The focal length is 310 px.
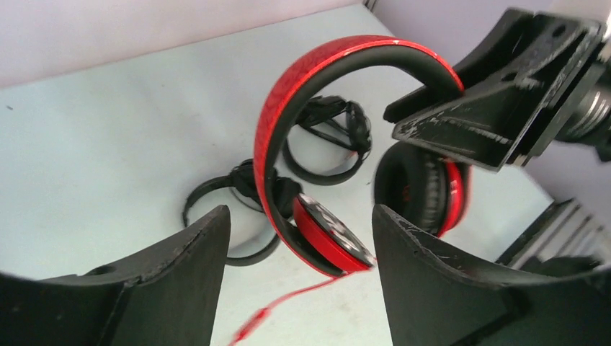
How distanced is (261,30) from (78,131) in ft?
1.438

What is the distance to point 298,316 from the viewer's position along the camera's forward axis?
45.4cm

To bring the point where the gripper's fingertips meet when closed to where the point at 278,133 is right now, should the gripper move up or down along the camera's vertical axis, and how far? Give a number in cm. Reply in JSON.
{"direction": "up", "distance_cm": 4.1}

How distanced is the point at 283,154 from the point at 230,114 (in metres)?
0.137

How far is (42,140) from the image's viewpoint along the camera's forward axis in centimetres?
48.5

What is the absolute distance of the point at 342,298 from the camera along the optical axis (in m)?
0.482

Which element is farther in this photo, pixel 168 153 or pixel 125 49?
pixel 125 49

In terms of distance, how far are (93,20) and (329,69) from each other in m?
0.540

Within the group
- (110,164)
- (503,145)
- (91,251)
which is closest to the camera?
(503,145)

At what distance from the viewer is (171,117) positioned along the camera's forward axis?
22.01 inches

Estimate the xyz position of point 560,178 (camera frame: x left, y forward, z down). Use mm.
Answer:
(-575, 698, 11)

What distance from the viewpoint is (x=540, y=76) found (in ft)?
0.632

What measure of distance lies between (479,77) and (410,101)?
55 mm

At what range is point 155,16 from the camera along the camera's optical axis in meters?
0.569

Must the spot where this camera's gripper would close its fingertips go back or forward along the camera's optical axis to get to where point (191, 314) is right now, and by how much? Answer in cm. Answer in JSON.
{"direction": "back", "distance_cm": 5.5}

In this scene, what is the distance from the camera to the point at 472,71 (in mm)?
238

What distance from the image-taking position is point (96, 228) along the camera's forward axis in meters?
0.444

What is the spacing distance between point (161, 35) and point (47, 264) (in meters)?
0.444

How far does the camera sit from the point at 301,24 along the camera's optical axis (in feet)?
2.523

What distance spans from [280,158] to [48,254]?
367 mm

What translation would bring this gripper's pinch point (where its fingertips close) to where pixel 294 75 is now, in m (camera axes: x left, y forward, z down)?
(0.006, 0.036, -0.076)

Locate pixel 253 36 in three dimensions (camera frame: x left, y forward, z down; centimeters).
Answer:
(12.6, 71.0, -31.6)

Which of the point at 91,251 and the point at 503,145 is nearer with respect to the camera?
the point at 503,145

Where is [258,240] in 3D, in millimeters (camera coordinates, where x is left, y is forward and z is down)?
(79, 493, 106)

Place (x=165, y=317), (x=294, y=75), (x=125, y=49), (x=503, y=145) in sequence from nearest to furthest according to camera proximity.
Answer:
1. (x=165, y=317)
2. (x=294, y=75)
3. (x=503, y=145)
4. (x=125, y=49)

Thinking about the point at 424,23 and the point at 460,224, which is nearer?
the point at 460,224

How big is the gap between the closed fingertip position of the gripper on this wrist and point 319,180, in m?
0.392
